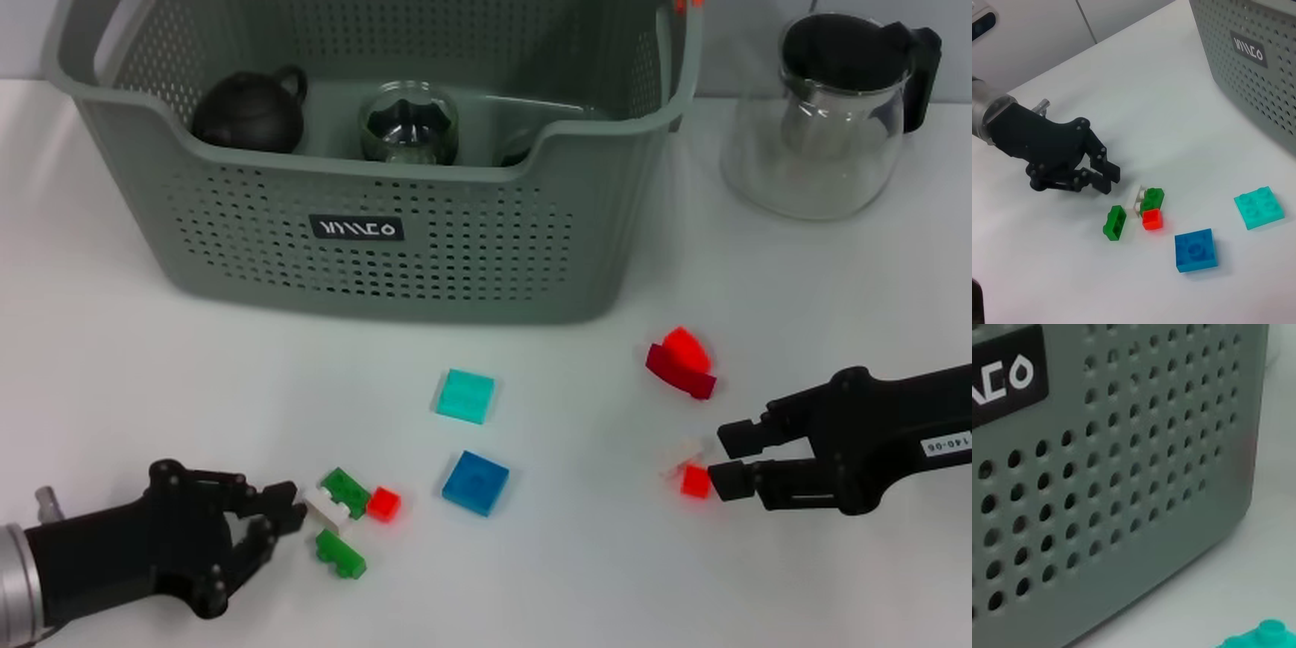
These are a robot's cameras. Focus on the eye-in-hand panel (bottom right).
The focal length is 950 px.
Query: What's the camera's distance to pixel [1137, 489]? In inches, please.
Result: 12.4 in.
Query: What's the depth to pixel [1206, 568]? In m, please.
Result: 0.374 m.
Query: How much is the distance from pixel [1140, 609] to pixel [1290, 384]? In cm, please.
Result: 27.5 cm.
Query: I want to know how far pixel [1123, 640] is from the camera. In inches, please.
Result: 13.0 in.
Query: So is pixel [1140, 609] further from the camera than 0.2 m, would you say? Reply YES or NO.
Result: YES.
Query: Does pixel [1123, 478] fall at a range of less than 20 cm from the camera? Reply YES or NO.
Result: NO.
